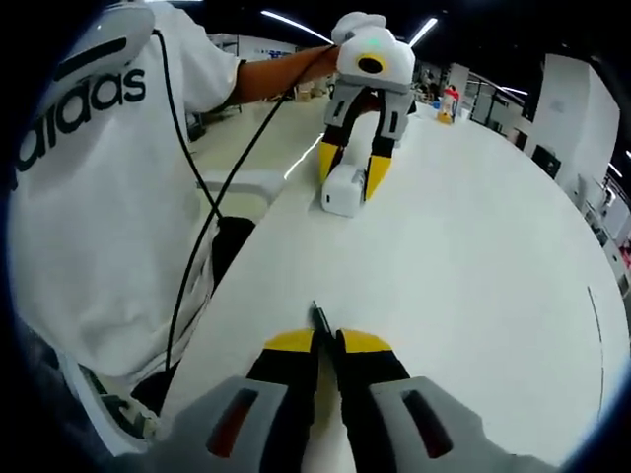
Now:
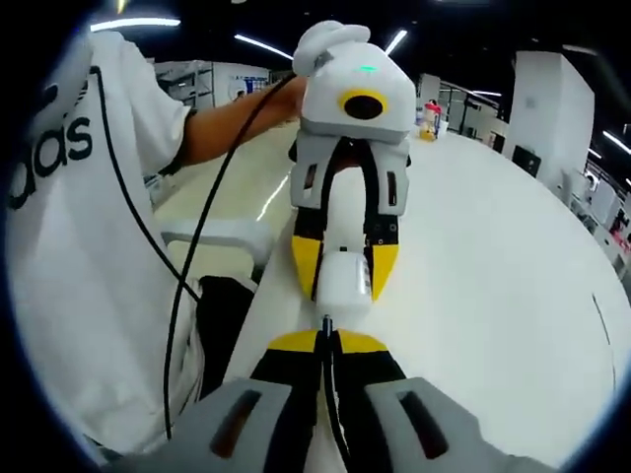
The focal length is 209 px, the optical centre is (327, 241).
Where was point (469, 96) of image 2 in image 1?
[498, 91]
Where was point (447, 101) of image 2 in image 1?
[474, 93]
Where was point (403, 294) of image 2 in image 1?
[393, 221]
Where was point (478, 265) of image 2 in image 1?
[468, 218]
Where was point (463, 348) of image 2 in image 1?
[444, 273]
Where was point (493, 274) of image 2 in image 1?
[482, 228]
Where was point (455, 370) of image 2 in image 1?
[434, 288]
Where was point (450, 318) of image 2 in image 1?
[433, 247]
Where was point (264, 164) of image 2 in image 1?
[286, 135]
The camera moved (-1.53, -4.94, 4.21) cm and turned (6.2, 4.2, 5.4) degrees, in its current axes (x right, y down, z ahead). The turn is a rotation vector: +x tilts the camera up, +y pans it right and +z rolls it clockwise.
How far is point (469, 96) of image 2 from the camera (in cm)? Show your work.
Same point in image 1: (498, 91)
Lens distortion: too large to triangulate
Depth by eye: about 399.7 cm
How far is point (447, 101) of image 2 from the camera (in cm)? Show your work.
Same point in image 1: (474, 93)
Lens distortion: too large to triangulate
Depth by eye: about 463.3 cm
